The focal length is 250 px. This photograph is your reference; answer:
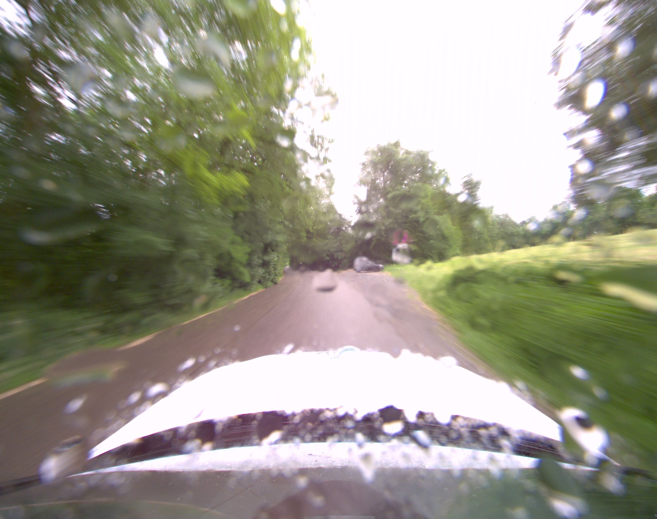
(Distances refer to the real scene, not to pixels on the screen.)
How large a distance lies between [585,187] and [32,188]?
13.2 m

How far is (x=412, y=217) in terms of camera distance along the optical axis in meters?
35.4

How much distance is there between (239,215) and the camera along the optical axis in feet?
61.5

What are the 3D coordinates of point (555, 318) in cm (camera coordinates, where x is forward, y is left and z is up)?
(381, -345, -92)

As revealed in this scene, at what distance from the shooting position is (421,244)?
3666cm

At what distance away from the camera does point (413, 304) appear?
8146 millimetres

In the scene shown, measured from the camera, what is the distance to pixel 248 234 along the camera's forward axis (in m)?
15.4

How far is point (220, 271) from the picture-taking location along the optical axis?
555 inches

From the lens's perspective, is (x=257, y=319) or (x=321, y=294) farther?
(x=321, y=294)

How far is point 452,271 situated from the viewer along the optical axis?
9.77 m

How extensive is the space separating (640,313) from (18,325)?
9817 mm

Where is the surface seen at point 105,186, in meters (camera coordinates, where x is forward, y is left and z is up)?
(6.06, 5.62, 1.74)

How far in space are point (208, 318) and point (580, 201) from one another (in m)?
11.8

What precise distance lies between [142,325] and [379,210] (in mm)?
32169

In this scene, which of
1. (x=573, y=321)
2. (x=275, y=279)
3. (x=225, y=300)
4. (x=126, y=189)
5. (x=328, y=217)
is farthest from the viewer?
(x=328, y=217)

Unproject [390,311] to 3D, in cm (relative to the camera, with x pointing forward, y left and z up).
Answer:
(731, -170, -156)

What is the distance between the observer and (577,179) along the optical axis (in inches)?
257

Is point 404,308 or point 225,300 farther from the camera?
point 225,300

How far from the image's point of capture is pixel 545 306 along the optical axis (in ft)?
14.8

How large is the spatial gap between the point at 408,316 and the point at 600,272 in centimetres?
555

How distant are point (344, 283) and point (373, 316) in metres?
10.4

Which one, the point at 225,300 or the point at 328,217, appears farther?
the point at 328,217

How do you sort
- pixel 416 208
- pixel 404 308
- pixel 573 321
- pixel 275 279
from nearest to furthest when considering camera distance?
pixel 573 321, pixel 404 308, pixel 275 279, pixel 416 208
